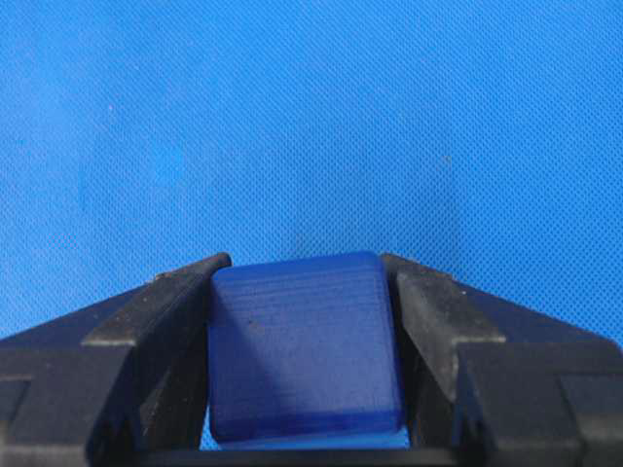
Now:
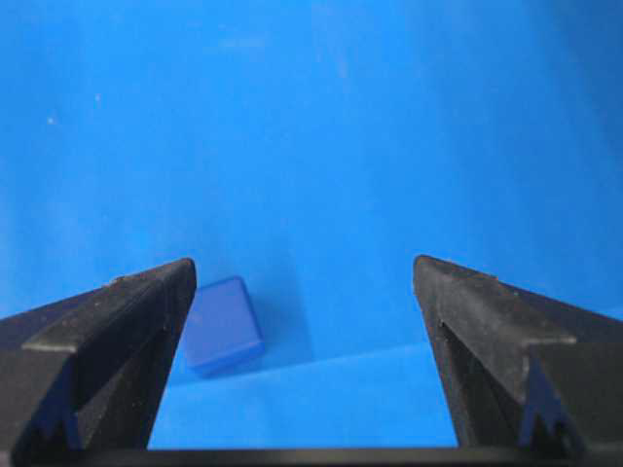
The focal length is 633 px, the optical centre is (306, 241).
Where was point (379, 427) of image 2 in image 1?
out of view
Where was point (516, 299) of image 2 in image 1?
on the gripper
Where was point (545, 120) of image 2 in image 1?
out of view
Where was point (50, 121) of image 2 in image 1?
out of view
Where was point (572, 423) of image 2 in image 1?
on the gripper
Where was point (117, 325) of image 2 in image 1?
on the gripper
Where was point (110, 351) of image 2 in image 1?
on the gripper
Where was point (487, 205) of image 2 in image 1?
out of view
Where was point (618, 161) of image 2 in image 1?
out of view
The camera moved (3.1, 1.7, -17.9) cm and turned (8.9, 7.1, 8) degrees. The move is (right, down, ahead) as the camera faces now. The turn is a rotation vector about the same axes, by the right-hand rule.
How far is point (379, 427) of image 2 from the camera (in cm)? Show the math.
In image 1: out of view, so can't triangulate
Estimated depth ≈ 35.2 cm
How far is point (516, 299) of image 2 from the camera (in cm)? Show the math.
In image 1: it moves with the camera, so can't triangulate
Estimated depth ≈ 11.3 cm
